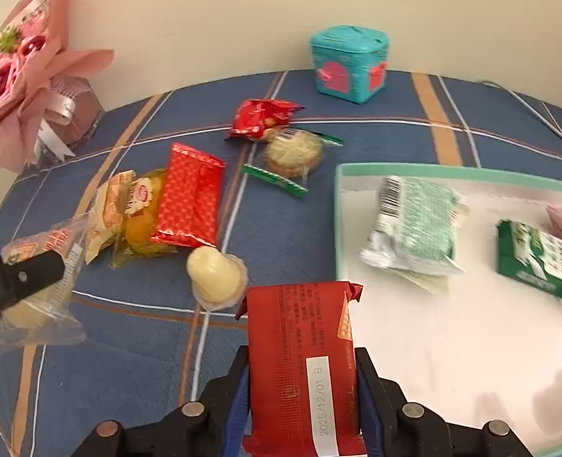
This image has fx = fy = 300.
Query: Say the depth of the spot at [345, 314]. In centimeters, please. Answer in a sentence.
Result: From the lens, the spot at [345, 314] is about 10.3 cm away.
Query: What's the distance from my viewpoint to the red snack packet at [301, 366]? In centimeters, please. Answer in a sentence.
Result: The red snack packet at [301, 366] lies at roughly 9.2 cm from the camera.
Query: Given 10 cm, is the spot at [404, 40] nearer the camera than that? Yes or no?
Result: No.
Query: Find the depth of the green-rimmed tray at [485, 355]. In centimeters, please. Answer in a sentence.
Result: The distance from the camera to the green-rimmed tray at [485, 355] is 15.6 cm.
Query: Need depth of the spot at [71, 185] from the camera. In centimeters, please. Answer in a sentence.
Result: Looking through the camera, the spot at [71, 185] is about 37.7 cm away.
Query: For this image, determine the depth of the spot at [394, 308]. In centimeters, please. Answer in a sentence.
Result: From the viewpoint of this photo, the spot at [394, 308] is 19.1 cm away.
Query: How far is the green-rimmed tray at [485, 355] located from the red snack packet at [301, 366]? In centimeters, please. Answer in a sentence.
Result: The distance from the green-rimmed tray at [485, 355] to the red snack packet at [301, 366] is 15.7 cm.
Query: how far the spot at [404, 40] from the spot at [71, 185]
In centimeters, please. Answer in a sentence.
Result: Measured in 3D, the distance from the spot at [404, 40] to the spot at [71, 185] is 54.9 cm.
